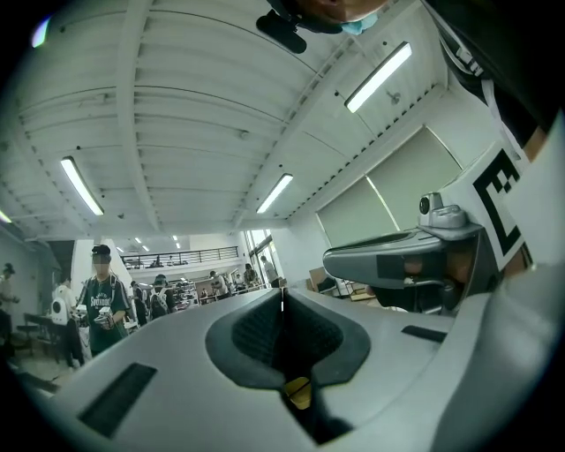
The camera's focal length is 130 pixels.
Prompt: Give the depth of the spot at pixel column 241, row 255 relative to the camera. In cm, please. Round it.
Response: 624 centimetres

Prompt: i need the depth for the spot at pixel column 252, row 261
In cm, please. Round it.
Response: 609 centimetres

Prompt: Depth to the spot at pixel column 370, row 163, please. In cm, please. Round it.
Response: 286 centimetres

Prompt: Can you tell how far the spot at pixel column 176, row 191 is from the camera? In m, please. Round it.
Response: 2.14 metres

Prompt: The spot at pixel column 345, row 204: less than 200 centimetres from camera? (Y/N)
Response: N

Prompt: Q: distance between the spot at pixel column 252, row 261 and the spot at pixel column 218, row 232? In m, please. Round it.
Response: 2.85 metres

